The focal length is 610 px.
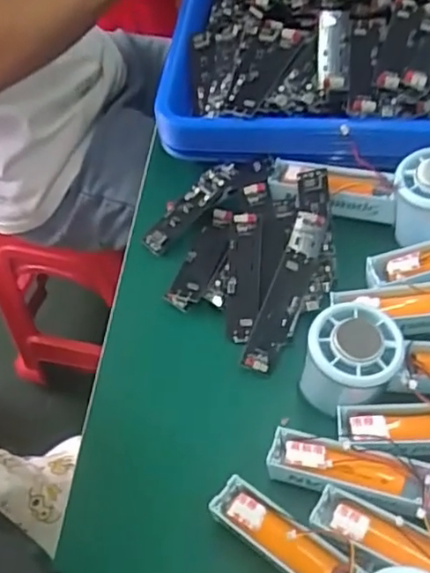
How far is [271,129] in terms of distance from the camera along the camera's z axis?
48.2 centimetres

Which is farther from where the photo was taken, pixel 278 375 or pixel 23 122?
pixel 23 122

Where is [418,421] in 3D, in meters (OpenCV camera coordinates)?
(0.126, 0.084, 0.367)

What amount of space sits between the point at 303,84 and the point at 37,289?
0.908 metres

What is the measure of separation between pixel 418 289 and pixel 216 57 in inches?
10.41

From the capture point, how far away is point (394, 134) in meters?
0.474

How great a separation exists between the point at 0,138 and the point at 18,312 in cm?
41.9

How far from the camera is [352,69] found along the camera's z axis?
0.487 meters

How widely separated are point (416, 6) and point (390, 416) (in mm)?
346

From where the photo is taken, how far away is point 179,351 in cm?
44.5

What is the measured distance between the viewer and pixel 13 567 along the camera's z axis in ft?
0.898

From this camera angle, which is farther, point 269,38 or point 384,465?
point 269,38

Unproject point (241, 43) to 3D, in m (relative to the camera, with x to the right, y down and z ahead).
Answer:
(0.023, -0.195, 0.534)

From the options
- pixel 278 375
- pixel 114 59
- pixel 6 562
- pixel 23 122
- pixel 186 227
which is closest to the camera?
pixel 6 562

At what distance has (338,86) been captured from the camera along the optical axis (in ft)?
1.586

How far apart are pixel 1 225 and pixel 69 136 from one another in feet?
0.478

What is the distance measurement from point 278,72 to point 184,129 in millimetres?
84

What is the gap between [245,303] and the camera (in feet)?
1.455

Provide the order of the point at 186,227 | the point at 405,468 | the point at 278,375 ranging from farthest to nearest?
the point at 186,227 → the point at 278,375 → the point at 405,468

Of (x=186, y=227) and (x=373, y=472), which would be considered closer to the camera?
(x=373, y=472)

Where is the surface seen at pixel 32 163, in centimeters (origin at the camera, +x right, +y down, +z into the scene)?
(-21.6, -14.1, 76.3)

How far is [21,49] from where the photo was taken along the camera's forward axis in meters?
0.578

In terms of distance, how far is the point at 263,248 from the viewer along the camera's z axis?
0.453 m
